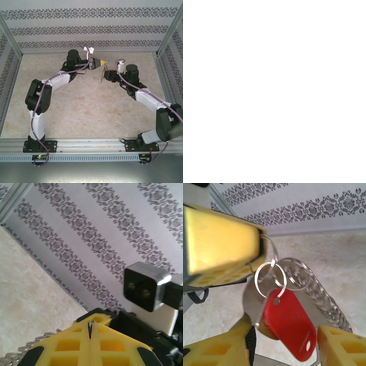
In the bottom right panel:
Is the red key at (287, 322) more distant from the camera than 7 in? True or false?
false
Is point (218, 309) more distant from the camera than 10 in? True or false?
true
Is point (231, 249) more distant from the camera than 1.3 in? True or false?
true
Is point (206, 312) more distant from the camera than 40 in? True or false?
false
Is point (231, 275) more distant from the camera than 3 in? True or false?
true
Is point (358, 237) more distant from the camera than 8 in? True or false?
true
